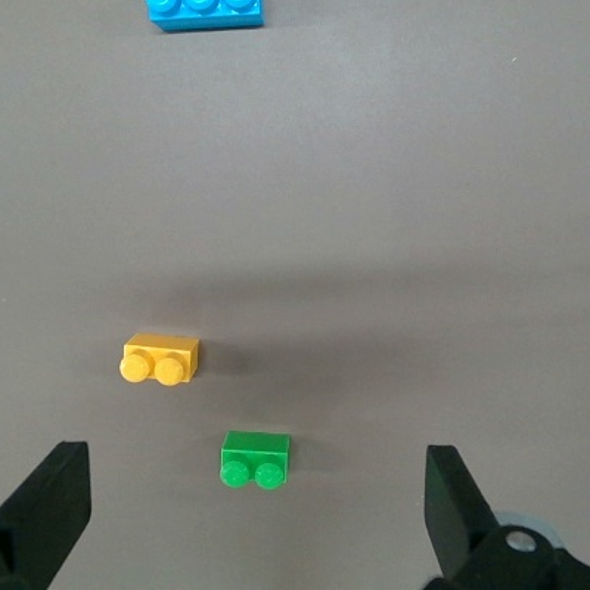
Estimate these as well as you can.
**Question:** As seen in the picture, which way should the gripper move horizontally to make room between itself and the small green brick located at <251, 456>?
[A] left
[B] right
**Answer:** [B] right

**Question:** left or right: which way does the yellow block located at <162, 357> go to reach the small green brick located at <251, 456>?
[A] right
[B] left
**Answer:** [A] right

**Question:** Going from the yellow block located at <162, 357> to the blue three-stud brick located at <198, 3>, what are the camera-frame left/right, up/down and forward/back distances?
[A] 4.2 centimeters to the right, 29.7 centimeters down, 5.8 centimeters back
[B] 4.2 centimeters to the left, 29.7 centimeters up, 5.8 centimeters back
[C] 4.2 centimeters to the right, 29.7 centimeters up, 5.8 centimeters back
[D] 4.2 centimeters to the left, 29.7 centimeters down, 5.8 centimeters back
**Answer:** [C] 4.2 centimeters to the right, 29.7 centimeters up, 5.8 centimeters back

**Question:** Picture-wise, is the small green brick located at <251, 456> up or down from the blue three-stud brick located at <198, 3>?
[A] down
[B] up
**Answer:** [A] down

